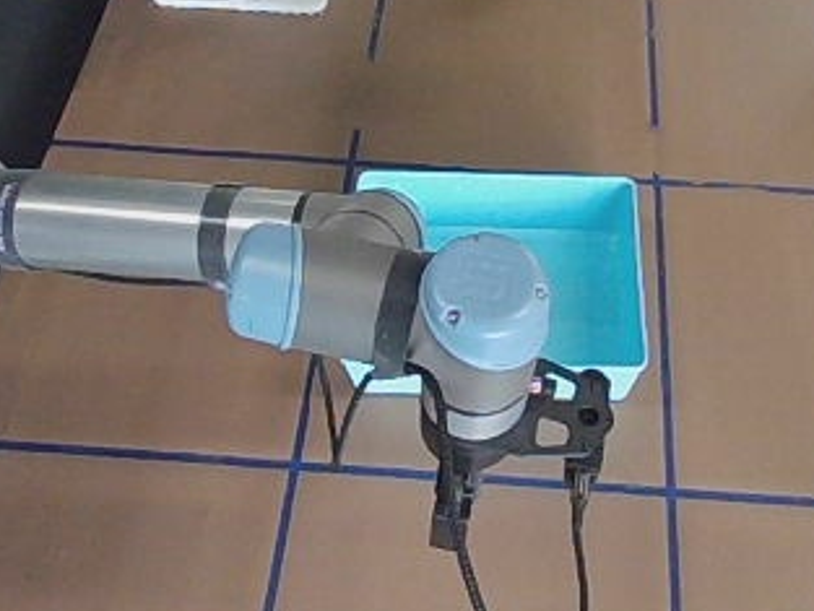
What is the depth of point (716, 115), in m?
1.30
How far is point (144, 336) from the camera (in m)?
1.11
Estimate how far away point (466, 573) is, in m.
0.96
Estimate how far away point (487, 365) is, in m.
0.56
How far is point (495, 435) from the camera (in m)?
0.65
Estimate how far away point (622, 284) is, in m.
1.15
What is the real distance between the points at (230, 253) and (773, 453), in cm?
64.2
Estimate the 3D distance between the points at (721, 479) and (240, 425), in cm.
52.1
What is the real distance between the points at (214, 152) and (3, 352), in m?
0.35
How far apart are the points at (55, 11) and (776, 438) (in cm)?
119.5
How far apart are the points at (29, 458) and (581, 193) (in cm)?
67.7
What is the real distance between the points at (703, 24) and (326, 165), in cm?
58.6
